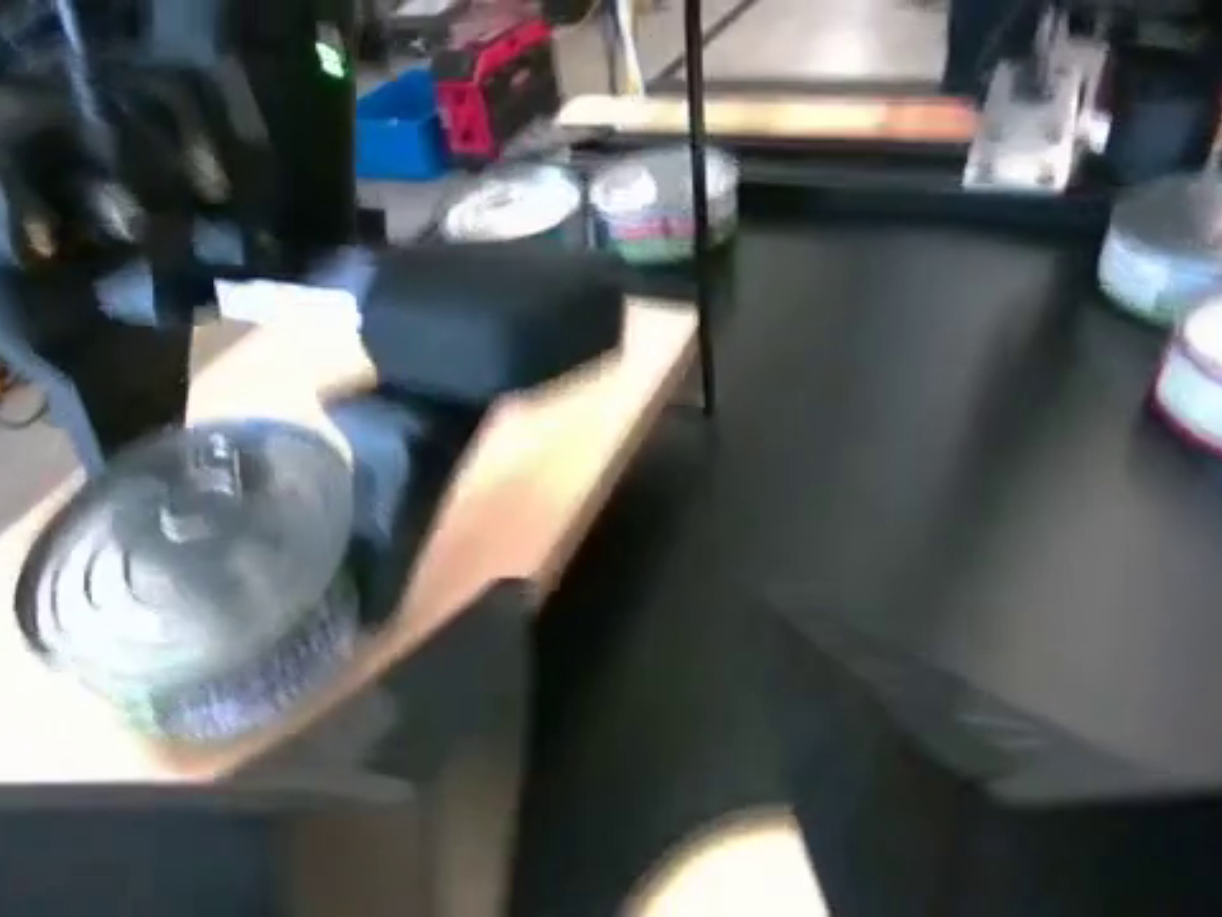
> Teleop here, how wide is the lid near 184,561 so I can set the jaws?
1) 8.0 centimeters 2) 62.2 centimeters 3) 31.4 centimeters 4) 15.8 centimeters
1) 8.0 centimeters
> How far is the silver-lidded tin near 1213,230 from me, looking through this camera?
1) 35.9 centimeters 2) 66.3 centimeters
1) 35.9 centimeters
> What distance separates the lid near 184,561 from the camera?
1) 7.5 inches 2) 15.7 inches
1) 7.5 inches
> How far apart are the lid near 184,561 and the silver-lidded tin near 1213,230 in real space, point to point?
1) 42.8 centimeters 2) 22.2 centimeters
1) 42.8 centimeters
